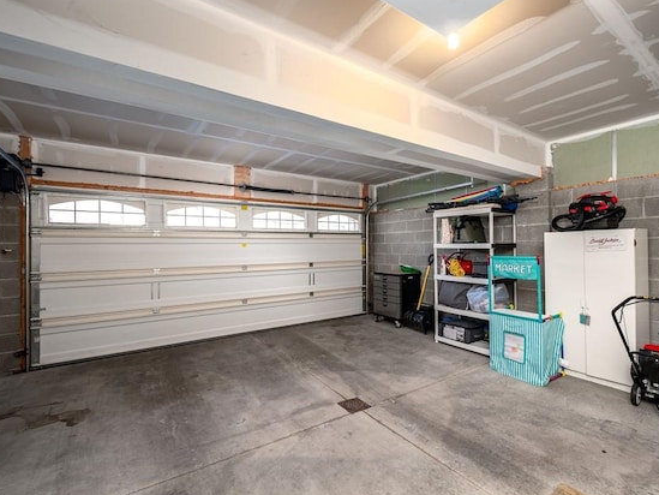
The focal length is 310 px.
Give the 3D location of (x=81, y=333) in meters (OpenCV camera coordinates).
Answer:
(-3.17, 1.10, 4.28)

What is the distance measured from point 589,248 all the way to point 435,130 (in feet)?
6.68

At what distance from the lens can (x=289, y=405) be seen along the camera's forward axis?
2903mm

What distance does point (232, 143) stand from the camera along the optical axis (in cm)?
407

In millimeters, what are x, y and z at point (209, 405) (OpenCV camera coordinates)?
(-1087, 1447, 2975)

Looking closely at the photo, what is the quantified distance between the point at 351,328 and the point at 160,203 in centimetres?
359

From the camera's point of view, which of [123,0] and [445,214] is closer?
[123,0]

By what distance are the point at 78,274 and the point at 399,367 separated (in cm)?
423

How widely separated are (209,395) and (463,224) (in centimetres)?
381

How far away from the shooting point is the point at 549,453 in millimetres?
2046

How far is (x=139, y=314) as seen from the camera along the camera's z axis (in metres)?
4.62

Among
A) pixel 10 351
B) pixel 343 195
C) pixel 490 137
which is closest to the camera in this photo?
pixel 490 137

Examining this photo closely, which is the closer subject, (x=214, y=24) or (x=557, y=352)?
(x=214, y=24)

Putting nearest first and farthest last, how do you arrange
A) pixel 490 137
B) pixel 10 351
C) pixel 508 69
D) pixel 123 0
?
pixel 123 0
pixel 508 69
pixel 490 137
pixel 10 351

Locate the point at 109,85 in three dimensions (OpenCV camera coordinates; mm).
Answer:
(-1276, -947, 1918)

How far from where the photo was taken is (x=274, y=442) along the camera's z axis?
2354 mm

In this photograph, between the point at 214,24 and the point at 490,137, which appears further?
the point at 490,137

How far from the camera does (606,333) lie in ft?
9.59

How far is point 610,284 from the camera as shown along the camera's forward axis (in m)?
2.88

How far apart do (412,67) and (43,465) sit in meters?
3.72

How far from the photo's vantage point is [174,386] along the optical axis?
11.2 ft

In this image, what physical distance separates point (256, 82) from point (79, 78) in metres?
0.96

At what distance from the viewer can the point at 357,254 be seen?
657 cm
